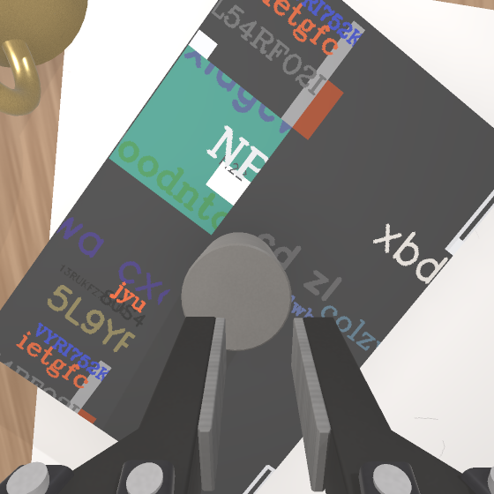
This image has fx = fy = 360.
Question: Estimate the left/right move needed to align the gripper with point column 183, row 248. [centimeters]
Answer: Maybe 3.4cm to the left.

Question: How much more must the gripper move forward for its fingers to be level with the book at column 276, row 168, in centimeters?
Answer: 9.1cm or so.

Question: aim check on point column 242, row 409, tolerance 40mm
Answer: No

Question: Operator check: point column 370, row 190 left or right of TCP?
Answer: Hmm, right.

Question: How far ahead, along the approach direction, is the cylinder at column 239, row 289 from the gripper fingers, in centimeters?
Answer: Close to 3.1cm.

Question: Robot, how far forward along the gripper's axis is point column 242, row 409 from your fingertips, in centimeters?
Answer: Approx. 6.2cm.

